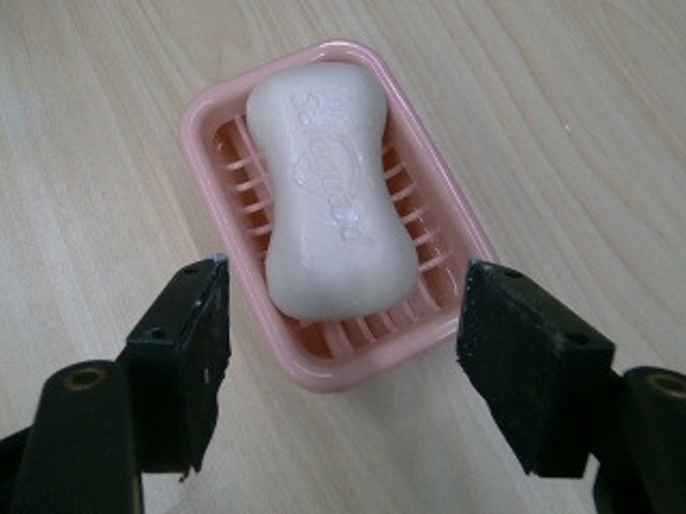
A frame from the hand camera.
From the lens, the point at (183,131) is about 169 mm away.
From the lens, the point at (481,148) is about 213 mm away.
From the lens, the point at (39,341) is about 178 mm away.
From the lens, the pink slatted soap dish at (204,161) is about 167 mm away.
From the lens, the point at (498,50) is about 225 mm away.
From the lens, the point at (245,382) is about 182 mm away.
